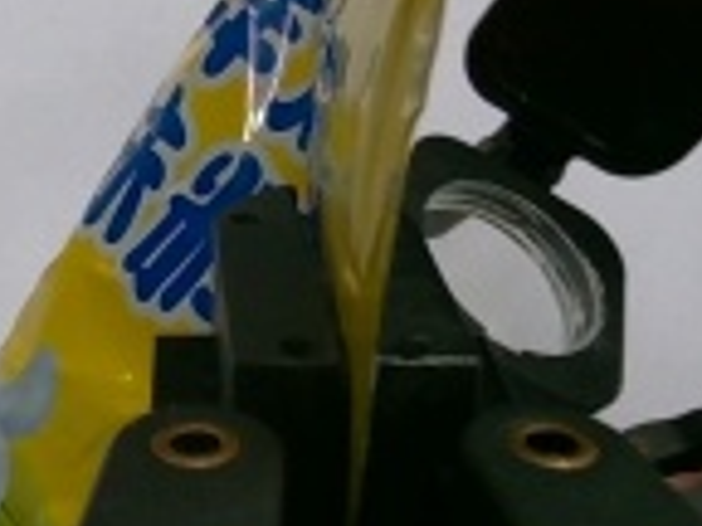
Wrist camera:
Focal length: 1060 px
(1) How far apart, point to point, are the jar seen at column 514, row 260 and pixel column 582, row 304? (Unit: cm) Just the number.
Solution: 2.6
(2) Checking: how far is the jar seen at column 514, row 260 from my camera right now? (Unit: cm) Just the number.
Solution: 32.4
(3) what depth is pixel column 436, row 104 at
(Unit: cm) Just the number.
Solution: 46.6
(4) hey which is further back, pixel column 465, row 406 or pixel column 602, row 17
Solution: pixel column 602, row 17
